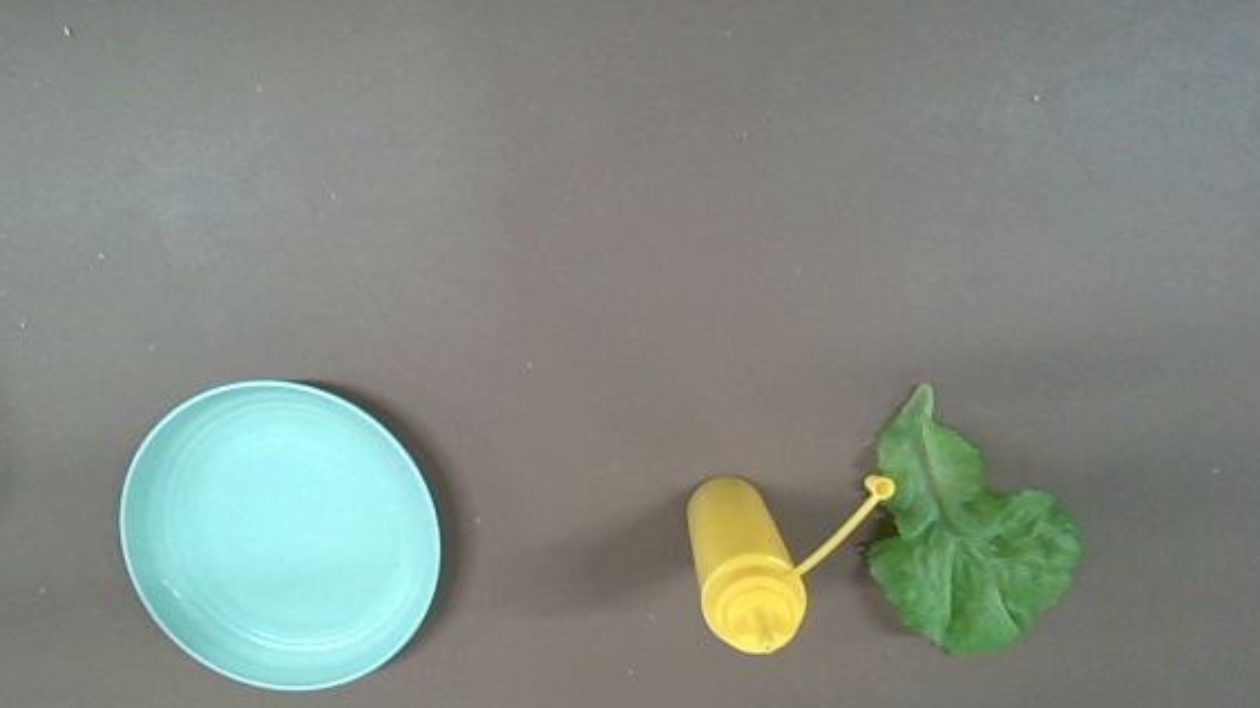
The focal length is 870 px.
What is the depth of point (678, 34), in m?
0.47
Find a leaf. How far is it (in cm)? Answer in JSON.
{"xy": [975, 563], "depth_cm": 51.7}
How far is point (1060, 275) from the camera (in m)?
0.49
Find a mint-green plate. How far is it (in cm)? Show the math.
Pixel: (280, 514)
Edge pixels: (121, 534), (438, 534)
Span in the image = 438 - 121 = 317 px
Physical span ~ 19.7 cm
Distance from the camera = focal length * physical span / span in the image = 870 * 19.7 / 317 = 54.1 cm
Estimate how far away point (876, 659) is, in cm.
54.7
